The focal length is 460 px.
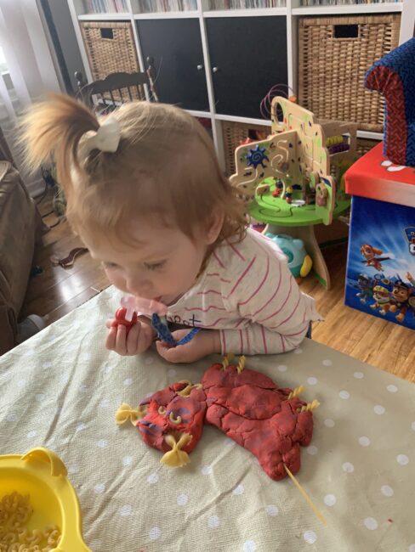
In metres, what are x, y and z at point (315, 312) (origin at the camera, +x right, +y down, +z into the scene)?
(0.17, 0.06, 0.71)

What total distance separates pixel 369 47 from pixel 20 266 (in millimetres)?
1449

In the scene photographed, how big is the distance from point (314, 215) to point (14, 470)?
1.25 m

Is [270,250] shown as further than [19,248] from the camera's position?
No

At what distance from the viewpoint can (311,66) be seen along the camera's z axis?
170cm

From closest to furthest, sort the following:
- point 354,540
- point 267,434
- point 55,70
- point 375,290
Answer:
1. point 354,540
2. point 267,434
3. point 375,290
4. point 55,70

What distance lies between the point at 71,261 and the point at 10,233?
36 centimetres

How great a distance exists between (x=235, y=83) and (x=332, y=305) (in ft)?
3.43

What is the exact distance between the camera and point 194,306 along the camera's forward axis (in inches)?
25.5

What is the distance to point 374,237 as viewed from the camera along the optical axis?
1.35 meters

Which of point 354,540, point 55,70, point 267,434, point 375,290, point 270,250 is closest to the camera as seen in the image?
point 354,540

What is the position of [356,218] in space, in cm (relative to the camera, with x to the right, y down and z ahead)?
(44, -17, 135)

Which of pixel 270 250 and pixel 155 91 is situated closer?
pixel 270 250

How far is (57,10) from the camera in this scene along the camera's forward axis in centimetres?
251

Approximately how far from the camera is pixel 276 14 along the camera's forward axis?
168 centimetres

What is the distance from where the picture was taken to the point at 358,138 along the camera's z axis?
1.69m

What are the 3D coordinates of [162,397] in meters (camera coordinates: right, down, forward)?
(-0.06, 0.15, 0.58)

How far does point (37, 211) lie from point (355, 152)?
1465 mm

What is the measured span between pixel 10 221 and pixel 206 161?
148cm

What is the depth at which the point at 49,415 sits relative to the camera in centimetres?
59

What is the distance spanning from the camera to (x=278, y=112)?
1871 millimetres

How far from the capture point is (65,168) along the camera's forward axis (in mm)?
503

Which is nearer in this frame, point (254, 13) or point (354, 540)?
point (354, 540)
